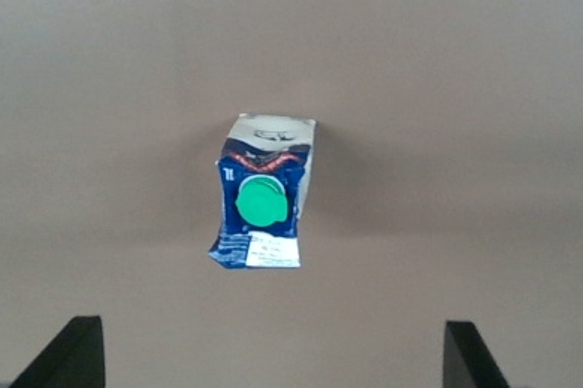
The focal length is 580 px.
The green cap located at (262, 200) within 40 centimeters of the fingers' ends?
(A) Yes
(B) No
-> (A) Yes
